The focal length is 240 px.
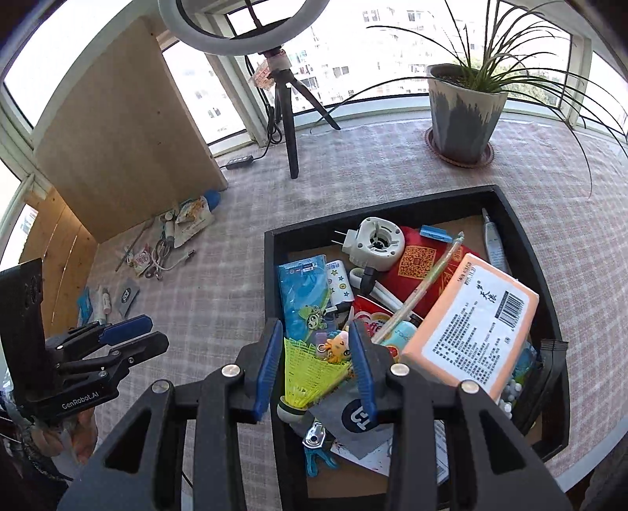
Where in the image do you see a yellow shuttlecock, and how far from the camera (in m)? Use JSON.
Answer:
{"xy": [310, 374], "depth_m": 0.196}

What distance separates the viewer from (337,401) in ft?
0.619

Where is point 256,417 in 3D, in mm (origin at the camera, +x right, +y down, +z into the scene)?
(-18, 48, 63)

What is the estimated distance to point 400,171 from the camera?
35.3 cm

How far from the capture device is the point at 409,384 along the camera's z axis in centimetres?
6.9

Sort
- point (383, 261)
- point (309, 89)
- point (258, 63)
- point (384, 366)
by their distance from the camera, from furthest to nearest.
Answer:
point (309, 89)
point (258, 63)
point (383, 261)
point (384, 366)

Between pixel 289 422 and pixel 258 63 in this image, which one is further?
pixel 258 63

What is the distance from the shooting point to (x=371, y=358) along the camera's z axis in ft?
0.286

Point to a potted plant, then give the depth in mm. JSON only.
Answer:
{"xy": [463, 110], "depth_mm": 235}

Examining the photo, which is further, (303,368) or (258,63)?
(258,63)

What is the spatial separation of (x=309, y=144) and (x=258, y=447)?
1.654ft

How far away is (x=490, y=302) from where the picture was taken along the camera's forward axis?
0.153 m

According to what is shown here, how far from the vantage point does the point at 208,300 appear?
339 millimetres

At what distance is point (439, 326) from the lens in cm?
15.7

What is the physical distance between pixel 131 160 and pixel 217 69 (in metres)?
0.242

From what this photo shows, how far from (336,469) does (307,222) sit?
0.960ft

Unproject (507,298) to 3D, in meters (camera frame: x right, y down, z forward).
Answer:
(0.157, 0.028, 0.150)

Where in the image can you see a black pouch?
(554, 354)

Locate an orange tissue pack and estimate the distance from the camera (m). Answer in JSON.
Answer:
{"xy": [471, 326], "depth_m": 0.148}

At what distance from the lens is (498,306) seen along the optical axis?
150 millimetres

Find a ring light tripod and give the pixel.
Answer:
(287, 118)

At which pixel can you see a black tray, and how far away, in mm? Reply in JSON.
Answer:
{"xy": [522, 236], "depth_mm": 209}

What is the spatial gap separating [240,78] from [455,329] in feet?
1.612
